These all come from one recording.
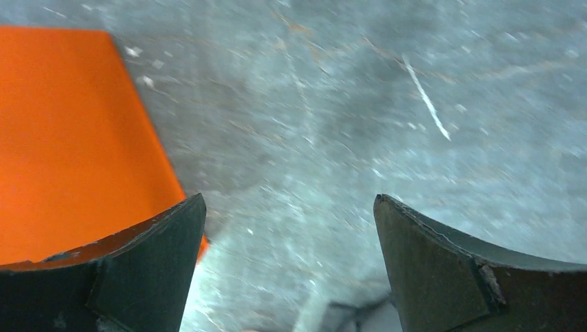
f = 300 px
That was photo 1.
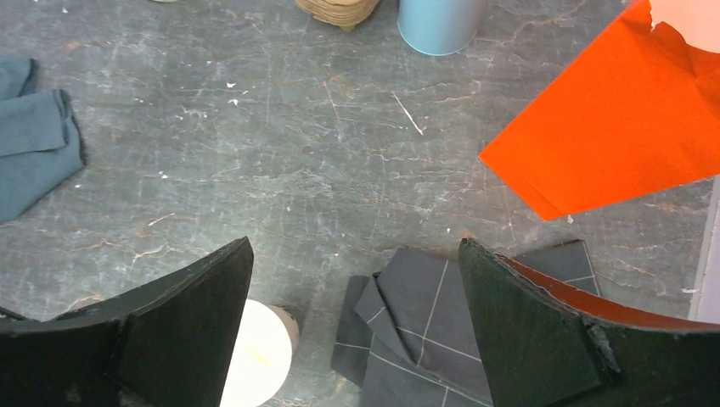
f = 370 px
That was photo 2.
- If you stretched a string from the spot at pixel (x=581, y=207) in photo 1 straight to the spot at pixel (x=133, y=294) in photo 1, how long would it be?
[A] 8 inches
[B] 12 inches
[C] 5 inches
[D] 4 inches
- [B] 12 inches
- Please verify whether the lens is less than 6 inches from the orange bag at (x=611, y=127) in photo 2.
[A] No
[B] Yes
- [A] No
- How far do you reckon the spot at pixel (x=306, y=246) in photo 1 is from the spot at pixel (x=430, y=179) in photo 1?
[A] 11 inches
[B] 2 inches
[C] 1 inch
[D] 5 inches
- [D] 5 inches
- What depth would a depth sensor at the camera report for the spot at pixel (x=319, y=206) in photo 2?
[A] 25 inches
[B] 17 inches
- [B] 17 inches
